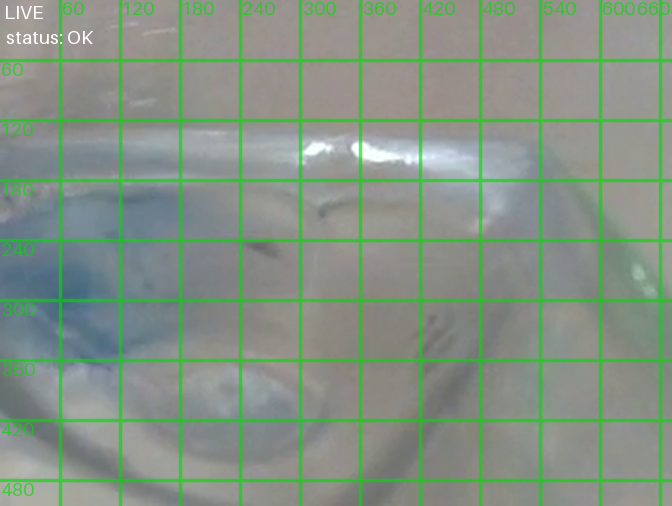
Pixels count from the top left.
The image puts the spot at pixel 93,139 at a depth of 10 inches.
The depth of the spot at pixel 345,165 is 9 inches.
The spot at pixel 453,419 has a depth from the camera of 9 inches.
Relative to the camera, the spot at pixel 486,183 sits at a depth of 9 inches.
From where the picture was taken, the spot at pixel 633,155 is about 8 inches away.
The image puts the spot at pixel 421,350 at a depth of 9 inches.
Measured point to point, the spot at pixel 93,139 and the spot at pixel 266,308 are 3 inches apart.
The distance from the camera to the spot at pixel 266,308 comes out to 9 inches.
